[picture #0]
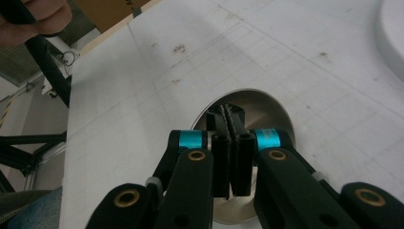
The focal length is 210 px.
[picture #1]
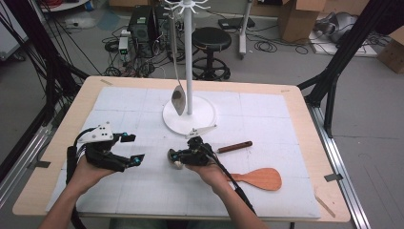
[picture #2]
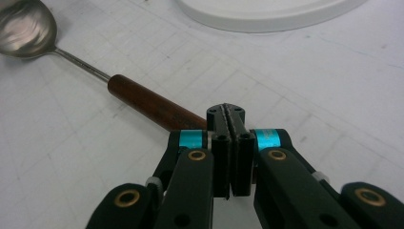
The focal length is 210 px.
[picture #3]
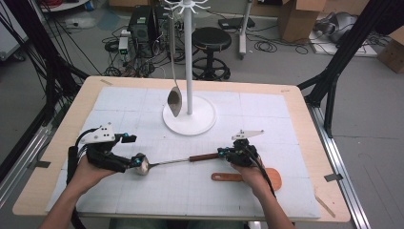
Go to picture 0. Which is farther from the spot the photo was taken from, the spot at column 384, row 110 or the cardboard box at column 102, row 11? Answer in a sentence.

Of the spot at column 384, row 110 and the cardboard box at column 102, row 11, the more remote from the camera is the cardboard box at column 102, row 11.

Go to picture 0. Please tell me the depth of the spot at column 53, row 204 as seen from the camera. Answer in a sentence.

The depth of the spot at column 53, row 204 is 10.8 in.

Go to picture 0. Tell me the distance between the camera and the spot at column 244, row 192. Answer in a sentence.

The estimated depth of the spot at column 244, row 192 from the camera is 3.2 in.

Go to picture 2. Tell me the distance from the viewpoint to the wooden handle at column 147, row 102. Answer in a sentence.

The depth of the wooden handle at column 147, row 102 is 5.5 in.

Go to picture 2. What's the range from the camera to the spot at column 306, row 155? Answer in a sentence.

As far as I can tell, the spot at column 306, row 155 is 4.4 in from the camera.

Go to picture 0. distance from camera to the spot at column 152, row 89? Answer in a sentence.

The spot at column 152, row 89 sits 9.0 in from the camera.

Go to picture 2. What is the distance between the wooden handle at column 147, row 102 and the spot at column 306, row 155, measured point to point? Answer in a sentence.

Between the wooden handle at column 147, row 102 and the spot at column 306, row 155, the distance is 4.0 in.

